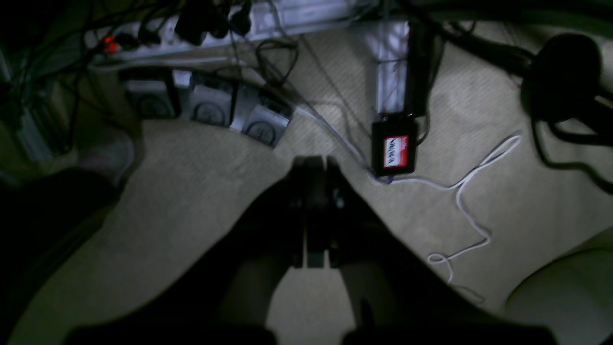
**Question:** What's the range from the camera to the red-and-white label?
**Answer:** Approximately 61.1 cm.

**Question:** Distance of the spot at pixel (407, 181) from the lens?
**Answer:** Looks like 79.0 cm.

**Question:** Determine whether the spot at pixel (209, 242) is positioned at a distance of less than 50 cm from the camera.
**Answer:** No.

